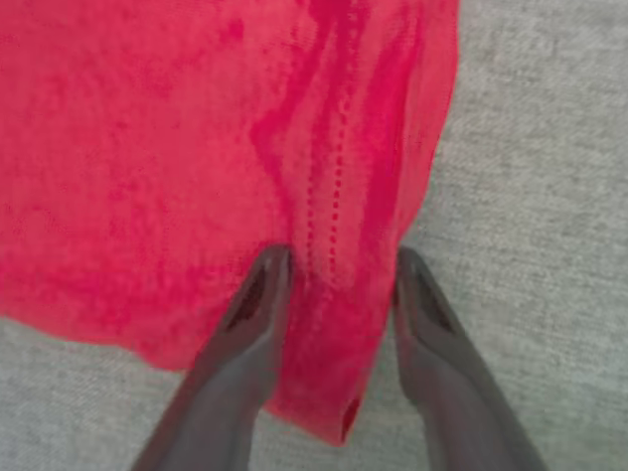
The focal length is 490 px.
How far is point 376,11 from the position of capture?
0.080 metres

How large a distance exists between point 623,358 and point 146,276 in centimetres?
9.5

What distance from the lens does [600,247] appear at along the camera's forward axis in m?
0.089

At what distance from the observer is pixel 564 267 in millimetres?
91

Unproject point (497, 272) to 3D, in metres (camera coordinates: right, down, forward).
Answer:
(0.035, 0.007, 0.094)

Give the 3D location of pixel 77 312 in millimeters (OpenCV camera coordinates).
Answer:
(-51, 17, 105)

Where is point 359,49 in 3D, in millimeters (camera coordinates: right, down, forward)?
(8, -32, 82)

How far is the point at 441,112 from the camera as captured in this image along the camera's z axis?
8.8 centimetres

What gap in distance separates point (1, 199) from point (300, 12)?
75 millimetres

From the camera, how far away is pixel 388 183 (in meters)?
0.087

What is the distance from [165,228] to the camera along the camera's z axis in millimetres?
99

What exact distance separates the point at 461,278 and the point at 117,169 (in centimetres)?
7.2

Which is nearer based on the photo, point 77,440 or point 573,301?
point 573,301

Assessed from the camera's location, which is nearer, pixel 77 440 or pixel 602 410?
pixel 602 410

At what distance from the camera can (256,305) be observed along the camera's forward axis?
0.265 feet

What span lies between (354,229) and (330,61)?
30 millimetres

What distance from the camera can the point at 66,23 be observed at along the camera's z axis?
9.4cm

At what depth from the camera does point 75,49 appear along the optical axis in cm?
9.5

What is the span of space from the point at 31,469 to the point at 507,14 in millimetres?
152
